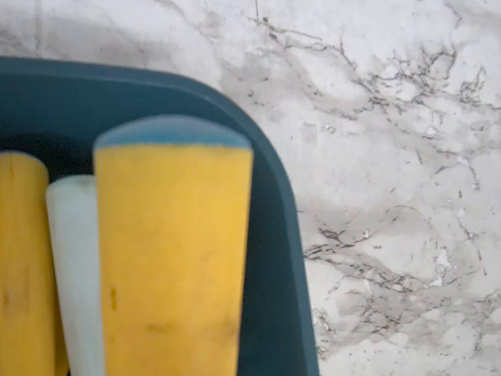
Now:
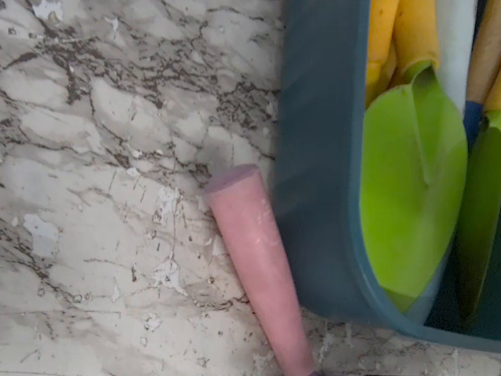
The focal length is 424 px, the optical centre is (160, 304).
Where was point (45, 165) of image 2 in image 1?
out of view
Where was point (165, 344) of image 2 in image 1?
out of view
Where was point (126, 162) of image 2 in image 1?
out of view
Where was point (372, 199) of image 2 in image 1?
out of view
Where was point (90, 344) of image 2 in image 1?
out of view
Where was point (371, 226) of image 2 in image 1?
out of view
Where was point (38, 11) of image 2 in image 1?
out of view
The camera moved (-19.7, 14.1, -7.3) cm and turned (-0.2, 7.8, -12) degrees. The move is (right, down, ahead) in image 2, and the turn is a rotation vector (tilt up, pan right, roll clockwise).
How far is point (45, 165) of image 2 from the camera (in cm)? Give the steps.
In image 1: out of view, so can't triangulate
Depth by eye ≈ 17.7 cm
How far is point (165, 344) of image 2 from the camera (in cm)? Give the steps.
In image 1: out of view, so can't triangulate
Depth by eye ≈ 19.7 cm
